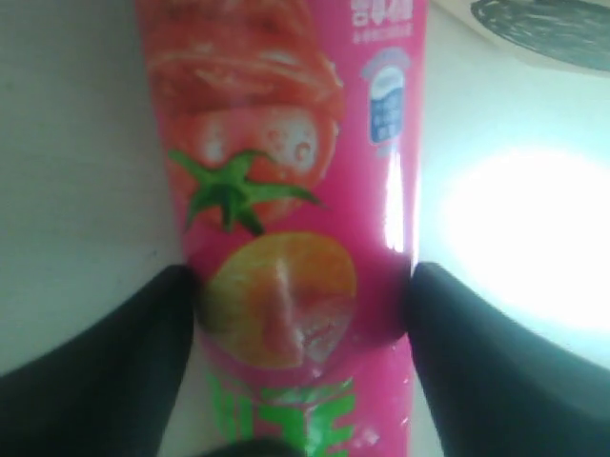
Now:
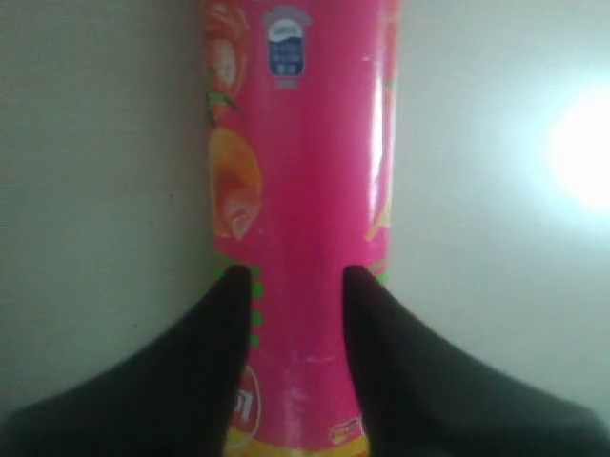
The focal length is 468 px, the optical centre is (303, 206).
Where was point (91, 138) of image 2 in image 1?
[72, 170]
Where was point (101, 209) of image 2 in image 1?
[61, 258]
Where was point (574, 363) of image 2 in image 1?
out of view
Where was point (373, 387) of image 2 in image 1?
on the gripper
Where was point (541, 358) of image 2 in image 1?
out of view
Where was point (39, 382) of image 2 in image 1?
out of view
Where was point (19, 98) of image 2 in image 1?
out of view
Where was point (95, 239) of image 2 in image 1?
[44, 294]
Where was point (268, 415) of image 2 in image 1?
out of view
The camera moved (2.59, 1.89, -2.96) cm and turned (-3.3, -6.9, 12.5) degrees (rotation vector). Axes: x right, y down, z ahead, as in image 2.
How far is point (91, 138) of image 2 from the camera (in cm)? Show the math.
Match in image 1: (72, 170)
Lens distortion: small
With the camera's turn undone = (72, 170) rotated by (3.3, 6.9, -12.5) degrees = (133, 188)
Shift in y = 188 - 138 = 50 px
Pixels from centre = 188 - 206 = -18 px
Depth = (focal length · move down - pixels from centre · move ahead) / shift = (468 · 1.89 - (-18) · (-2.96)) / 50 = (884.52 - 53.28) / 50 = 831.24 / 50 = 16.6 cm
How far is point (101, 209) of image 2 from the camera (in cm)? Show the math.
Match in image 1: (61, 258)
Lens distortion: small
With the camera's turn undone = (61, 258) rotated by (3.3, 6.9, -12.5) degrees = (142, 271)
Shift in y = 271 - 209 = 62 px
Pixels from centre = 271 - 206 = 65 px
Depth = (focal length · move down - pixels from centre · move ahead) / shift = (468 · 1.89 - 65 · (-2.96)) / 62 = (884.52 - (-192.4)) / 62 = 1076.92 / 62 = 17.4 cm
